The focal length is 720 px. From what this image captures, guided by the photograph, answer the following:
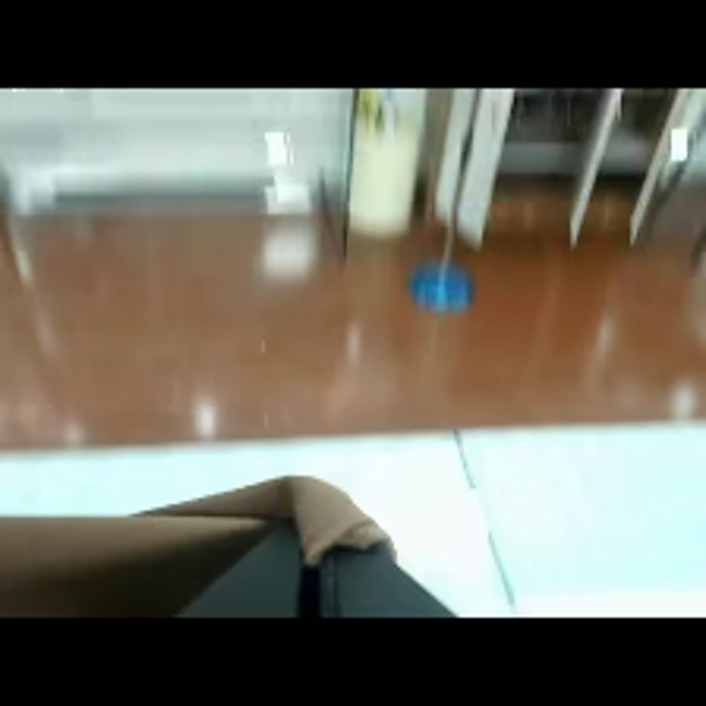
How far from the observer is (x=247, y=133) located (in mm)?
1163

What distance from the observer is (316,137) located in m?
1.17

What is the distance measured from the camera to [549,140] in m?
1.16

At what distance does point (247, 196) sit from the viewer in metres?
1.24

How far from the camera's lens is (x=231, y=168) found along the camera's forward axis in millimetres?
1202

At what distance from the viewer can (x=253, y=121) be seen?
1.15 m

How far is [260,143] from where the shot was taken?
1176mm

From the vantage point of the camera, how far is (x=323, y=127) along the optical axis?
1.16 m
